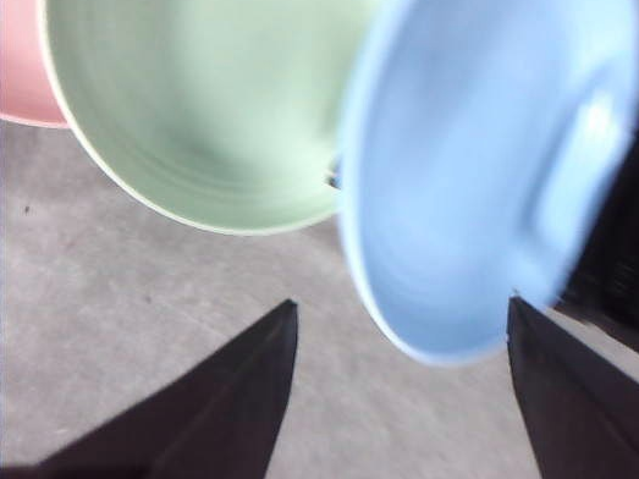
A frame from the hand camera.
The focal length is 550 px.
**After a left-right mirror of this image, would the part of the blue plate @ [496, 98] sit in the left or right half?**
left

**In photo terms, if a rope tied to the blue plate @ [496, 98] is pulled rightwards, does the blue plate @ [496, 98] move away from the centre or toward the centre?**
away from the centre

